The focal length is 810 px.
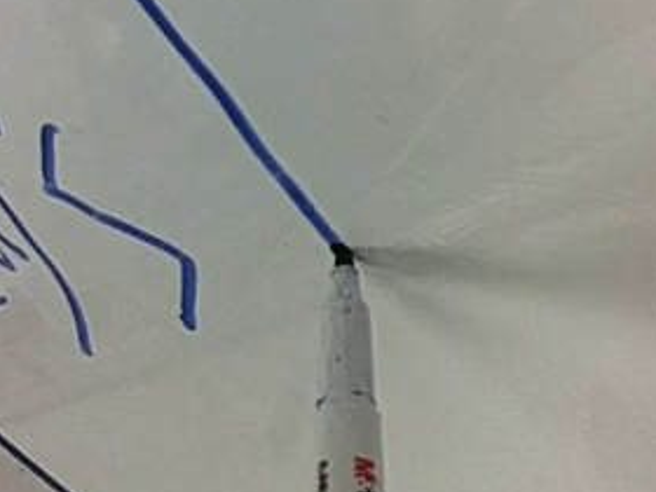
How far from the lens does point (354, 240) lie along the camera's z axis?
5.53 inches

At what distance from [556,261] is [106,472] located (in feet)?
0.633

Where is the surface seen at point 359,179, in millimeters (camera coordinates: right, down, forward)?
(5, -11, 129)

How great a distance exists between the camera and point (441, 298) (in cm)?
14.5

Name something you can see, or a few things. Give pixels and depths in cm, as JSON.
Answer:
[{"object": "board", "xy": [652, 31], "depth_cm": 9.4}, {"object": "white marker", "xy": [350, 455], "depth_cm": 10.6}, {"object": "stroke", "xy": [235, 101], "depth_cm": 12.6}]

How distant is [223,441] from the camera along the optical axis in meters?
0.215

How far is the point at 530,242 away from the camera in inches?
5.03

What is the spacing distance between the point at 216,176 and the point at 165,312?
48 millimetres

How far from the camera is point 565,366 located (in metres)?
0.148

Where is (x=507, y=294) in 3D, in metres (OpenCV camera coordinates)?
(0.031, 0.009, 0.138)

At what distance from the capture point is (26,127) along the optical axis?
0.147 m

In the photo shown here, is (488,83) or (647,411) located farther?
(647,411)

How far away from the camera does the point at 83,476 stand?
278 mm

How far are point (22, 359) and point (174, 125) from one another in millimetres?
121

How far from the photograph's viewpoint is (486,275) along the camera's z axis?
0.137m

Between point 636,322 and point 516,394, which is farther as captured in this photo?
point 516,394

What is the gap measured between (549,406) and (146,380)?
0.335ft
